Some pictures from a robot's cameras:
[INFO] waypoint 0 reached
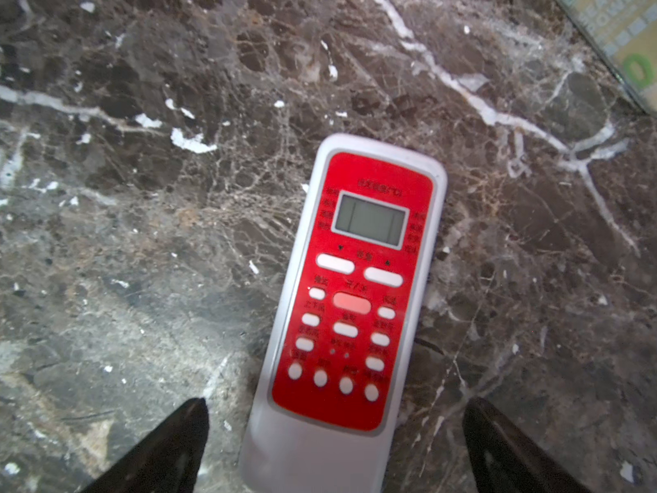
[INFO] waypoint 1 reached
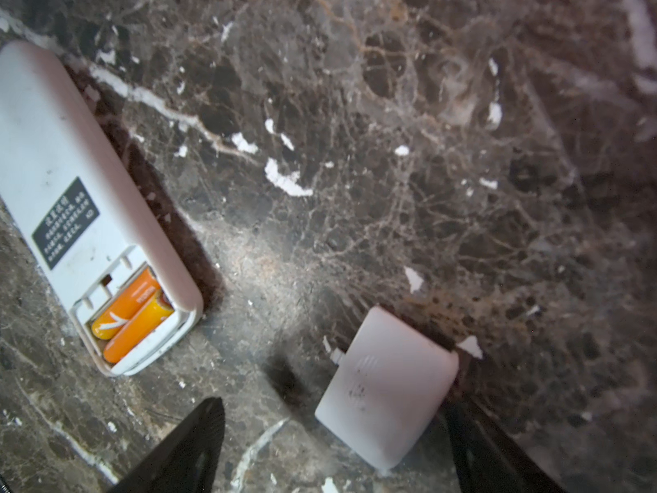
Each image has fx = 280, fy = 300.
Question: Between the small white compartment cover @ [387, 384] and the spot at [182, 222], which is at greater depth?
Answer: spot at [182, 222]

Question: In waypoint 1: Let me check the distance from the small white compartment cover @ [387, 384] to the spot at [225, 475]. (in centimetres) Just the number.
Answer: 9.0

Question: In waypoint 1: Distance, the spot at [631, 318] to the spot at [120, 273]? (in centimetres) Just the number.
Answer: 17.6

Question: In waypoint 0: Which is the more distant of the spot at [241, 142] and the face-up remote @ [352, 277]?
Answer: spot at [241, 142]

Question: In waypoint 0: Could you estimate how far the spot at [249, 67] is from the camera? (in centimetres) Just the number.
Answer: 13.2

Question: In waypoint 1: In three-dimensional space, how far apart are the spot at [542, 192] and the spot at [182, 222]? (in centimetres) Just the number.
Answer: 13.3

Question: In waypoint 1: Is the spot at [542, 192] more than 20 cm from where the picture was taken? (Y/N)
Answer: N.

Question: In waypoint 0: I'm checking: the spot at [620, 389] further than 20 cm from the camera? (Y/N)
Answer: N.

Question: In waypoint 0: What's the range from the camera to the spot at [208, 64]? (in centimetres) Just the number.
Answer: 13.3

